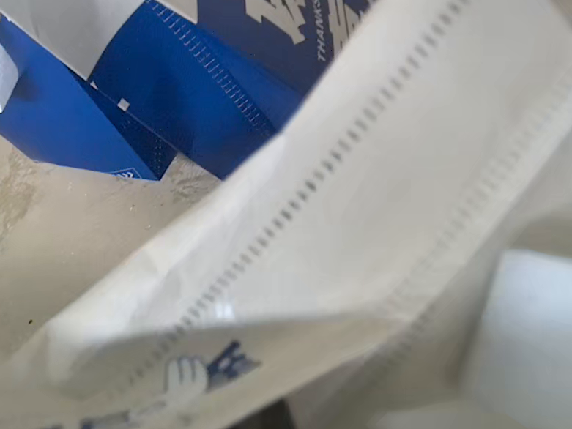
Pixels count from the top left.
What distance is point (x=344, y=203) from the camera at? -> 0.083 m
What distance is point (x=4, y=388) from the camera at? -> 0.087 m
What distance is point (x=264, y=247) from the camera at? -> 0.083 m
